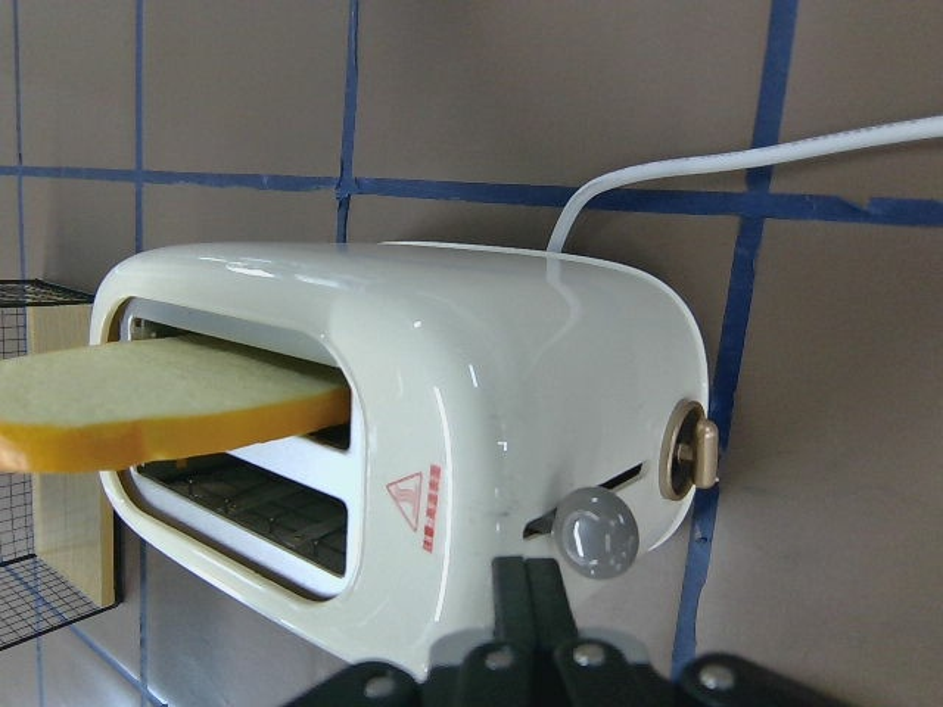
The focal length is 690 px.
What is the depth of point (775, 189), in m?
0.274
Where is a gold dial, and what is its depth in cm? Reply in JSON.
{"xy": [694, 449], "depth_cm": 25.8}
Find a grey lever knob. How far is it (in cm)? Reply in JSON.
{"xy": [597, 533], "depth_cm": 17.6}
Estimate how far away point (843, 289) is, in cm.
26.3
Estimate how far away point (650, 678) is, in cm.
11.3
